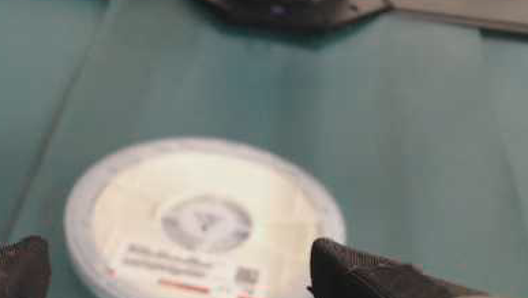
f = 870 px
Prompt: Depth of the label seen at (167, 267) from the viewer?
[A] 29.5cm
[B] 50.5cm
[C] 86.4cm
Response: [B]

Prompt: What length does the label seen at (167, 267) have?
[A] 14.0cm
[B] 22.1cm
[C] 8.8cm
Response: [C]

